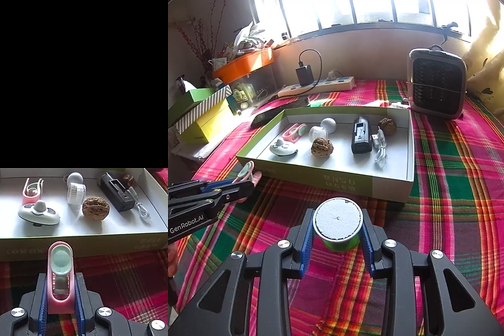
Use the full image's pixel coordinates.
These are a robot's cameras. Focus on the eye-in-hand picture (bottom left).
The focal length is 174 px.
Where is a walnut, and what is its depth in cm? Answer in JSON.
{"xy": [96, 207], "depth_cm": 19.0}
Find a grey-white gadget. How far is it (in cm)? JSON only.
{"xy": [38, 214], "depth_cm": 17.1}
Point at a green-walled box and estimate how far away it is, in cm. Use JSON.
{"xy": [88, 244], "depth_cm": 15.2}
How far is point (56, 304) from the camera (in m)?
0.102
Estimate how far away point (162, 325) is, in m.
0.062
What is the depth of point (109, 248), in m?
0.165
